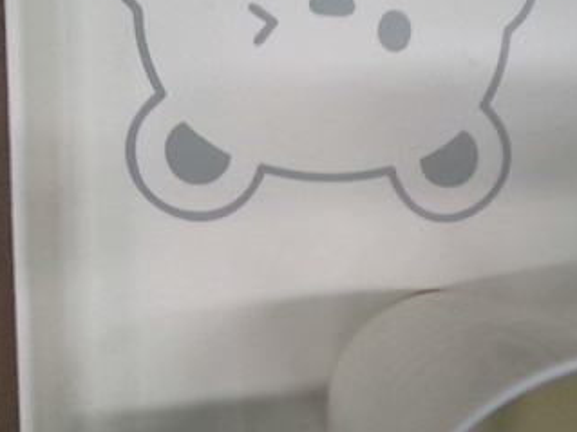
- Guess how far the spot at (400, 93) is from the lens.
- Its depth is about 6.7 inches.
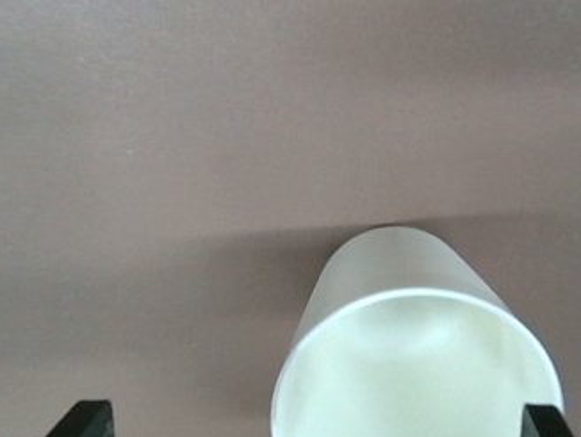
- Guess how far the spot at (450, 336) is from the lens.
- Its depth is about 10.0 inches.
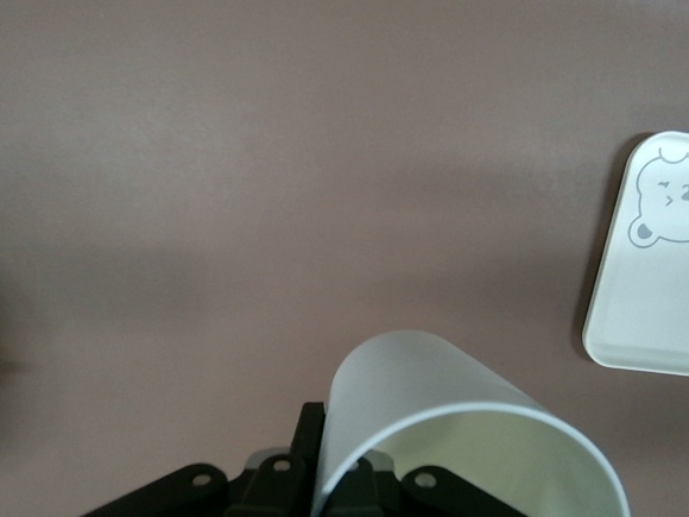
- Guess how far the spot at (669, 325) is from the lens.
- Its depth is about 17.2 inches.
